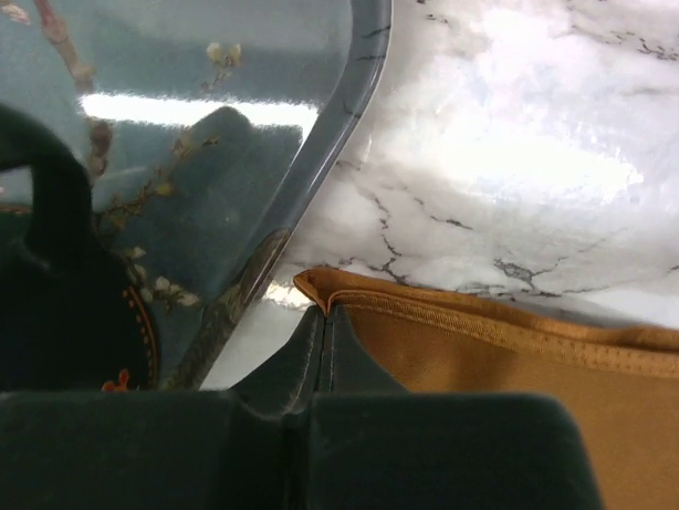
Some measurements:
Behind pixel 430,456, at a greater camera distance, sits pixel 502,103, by 3.8 in.
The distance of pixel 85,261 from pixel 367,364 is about 3.8 in.
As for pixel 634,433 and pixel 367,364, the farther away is pixel 634,433.
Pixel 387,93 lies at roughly 5.1 in from the camera.
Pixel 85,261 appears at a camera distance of 5.2 in.
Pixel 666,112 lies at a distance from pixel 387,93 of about 3.1 in.
